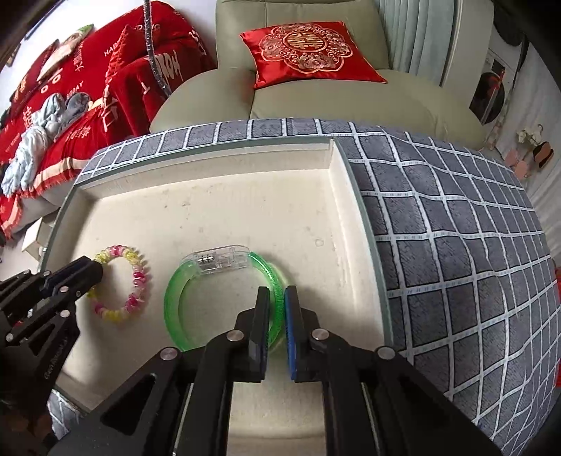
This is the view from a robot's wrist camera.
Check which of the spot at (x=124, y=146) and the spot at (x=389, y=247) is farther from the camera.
The spot at (x=124, y=146), it's more distant.

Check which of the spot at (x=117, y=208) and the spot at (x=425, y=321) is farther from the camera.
The spot at (x=117, y=208), it's more distant.

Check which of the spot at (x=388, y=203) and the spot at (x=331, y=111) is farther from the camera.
The spot at (x=331, y=111), it's more distant.

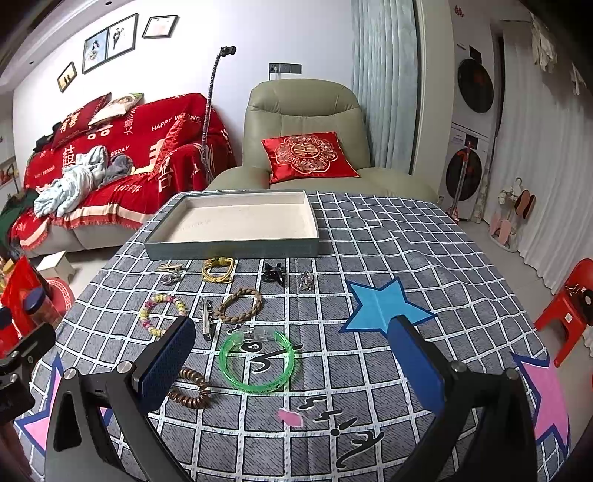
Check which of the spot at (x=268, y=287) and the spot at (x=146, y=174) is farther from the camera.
The spot at (x=146, y=174), it's more distant.

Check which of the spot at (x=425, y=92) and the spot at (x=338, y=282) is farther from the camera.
The spot at (x=425, y=92), it's more distant.

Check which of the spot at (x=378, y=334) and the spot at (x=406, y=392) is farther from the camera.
The spot at (x=378, y=334), it's more distant.

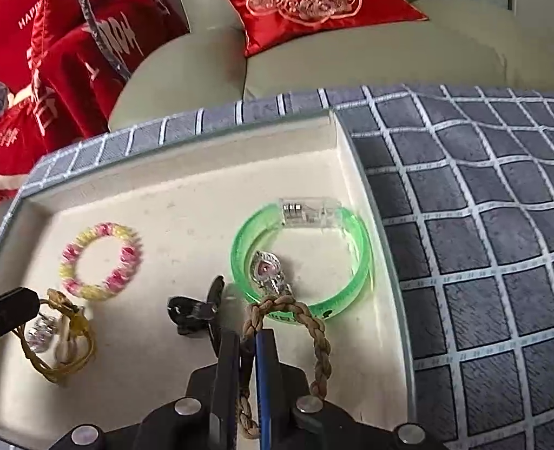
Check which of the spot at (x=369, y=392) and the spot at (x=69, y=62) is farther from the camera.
The spot at (x=69, y=62), it's more distant.

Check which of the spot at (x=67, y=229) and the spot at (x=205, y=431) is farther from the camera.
The spot at (x=67, y=229), it's more distant.

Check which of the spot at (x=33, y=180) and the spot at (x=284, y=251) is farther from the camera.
The spot at (x=33, y=180), it's more distant.

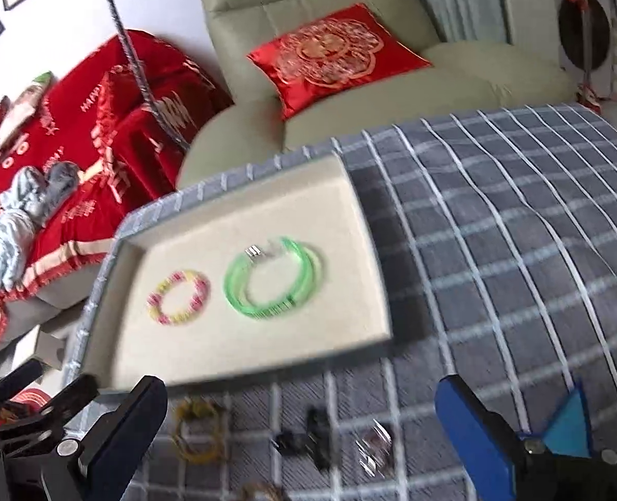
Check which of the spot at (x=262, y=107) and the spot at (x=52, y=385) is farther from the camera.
The spot at (x=52, y=385), it's more distant.

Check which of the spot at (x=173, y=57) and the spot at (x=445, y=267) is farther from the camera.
The spot at (x=173, y=57), it's more distant.

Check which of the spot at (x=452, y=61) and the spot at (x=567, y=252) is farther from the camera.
The spot at (x=452, y=61), it's more distant.

